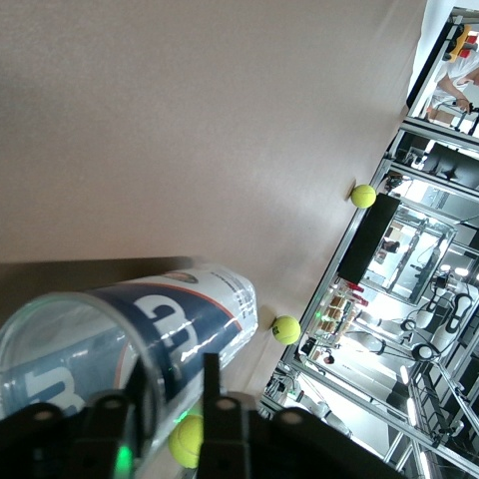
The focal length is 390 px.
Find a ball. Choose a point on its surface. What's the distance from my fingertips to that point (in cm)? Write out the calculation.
Where the fingertips would meet: pixel (179, 390), depth ≈ 16.4 cm
Ball: pixel (285, 328), depth ≈ 91.9 cm
Ahead = object depth - fingertip depth = 91.9 - 16.4 = 75.5 cm
Right of the fingertips ≈ 20.6 cm
Down from the fingertips ≈ 14.0 cm
Straight-line distance = √(ahead² + right² + down²) = √(75.5² + 20.6² + 14.0²) = 79.5 cm
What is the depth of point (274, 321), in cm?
93.8
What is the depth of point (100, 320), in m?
0.204
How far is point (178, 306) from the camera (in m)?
0.174
